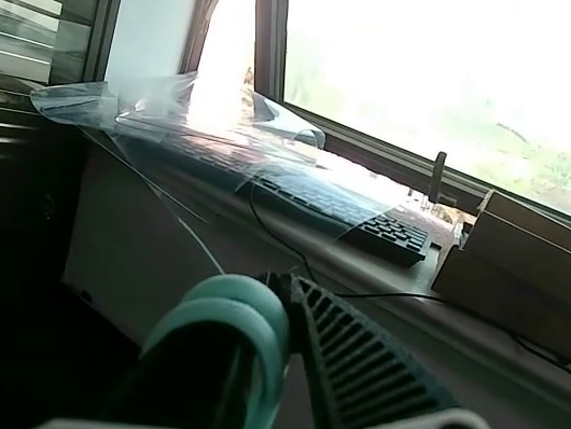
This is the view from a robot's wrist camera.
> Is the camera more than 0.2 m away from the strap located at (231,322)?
No
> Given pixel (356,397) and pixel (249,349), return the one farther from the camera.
pixel (249,349)
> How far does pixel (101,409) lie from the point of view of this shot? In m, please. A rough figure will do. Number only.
0.09
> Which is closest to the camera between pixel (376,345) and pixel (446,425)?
pixel (446,425)
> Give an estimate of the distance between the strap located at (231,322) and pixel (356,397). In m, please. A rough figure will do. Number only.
0.04
